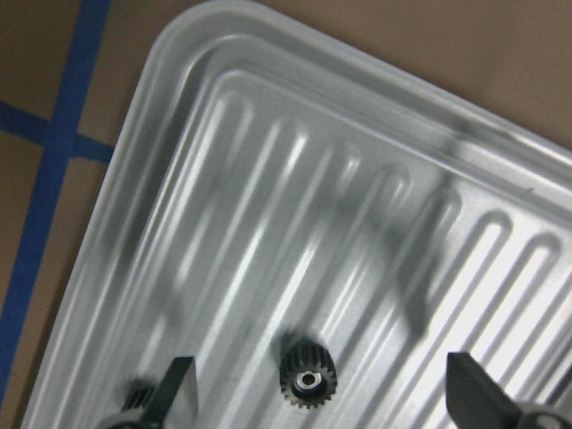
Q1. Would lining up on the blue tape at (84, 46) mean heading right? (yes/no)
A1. No.

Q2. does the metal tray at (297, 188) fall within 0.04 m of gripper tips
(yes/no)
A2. No.

